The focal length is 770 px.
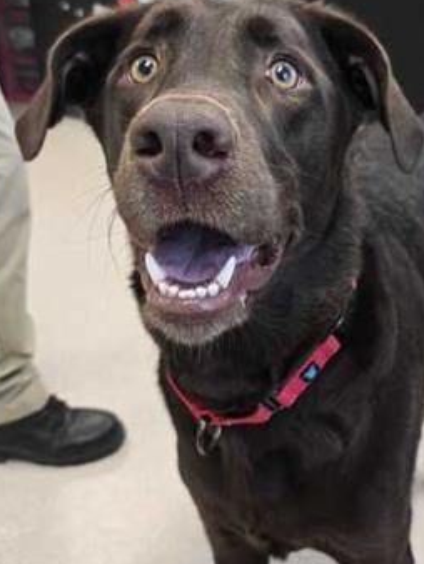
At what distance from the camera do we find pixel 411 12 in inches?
139

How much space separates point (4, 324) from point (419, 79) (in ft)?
8.89

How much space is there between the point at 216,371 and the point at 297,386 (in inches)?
3.7

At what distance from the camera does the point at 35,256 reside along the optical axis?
2.63 metres

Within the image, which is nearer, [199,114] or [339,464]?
[199,114]

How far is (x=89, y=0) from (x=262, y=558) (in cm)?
339

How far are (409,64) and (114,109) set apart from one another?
3036 millimetres

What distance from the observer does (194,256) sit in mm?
793

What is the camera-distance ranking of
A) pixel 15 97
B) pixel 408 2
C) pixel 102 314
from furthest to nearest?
1. pixel 15 97
2. pixel 408 2
3. pixel 102 314

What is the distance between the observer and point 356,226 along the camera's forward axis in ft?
2.96

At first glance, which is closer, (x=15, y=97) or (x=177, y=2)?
(x=177, y=2)

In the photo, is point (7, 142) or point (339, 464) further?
point (7, 142)

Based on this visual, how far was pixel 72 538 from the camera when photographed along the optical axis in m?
1.47

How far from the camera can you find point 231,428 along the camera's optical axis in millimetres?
871

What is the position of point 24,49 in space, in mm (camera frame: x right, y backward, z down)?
(-1013, -4333, -1260)

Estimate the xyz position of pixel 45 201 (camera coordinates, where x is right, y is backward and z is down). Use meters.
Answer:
(-0.65, -3.09, -0.31)

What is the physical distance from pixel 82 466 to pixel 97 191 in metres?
1.65

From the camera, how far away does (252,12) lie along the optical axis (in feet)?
2.70

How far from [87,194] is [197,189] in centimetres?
250

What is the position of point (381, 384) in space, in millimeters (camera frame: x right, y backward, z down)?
(201, -889, 122)

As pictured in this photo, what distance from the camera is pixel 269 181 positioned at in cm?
73

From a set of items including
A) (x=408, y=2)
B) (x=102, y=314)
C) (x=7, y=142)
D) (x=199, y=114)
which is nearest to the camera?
(x=199, y=114)

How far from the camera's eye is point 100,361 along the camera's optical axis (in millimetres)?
2034
